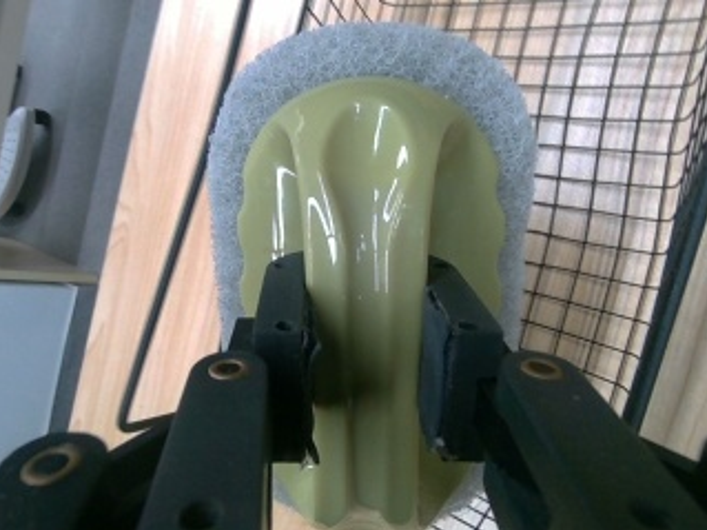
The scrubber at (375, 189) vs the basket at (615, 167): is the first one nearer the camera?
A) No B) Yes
B
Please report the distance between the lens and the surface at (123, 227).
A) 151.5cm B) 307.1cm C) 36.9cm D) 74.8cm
C
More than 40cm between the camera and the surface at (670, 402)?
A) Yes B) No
B
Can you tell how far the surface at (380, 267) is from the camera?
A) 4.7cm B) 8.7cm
B
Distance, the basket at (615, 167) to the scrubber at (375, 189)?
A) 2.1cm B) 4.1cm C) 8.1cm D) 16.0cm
D
